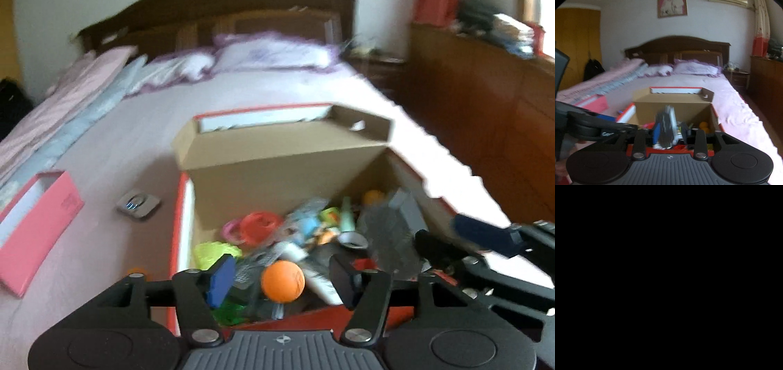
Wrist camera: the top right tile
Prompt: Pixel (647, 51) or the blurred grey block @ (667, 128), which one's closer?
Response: The blurred grey block @ (667, 128)

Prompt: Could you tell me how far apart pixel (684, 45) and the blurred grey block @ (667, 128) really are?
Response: About 6.3 ft

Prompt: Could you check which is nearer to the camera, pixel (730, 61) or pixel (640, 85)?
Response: Pixel (640, 85)

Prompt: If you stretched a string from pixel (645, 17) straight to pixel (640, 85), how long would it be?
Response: About 5.4 ft

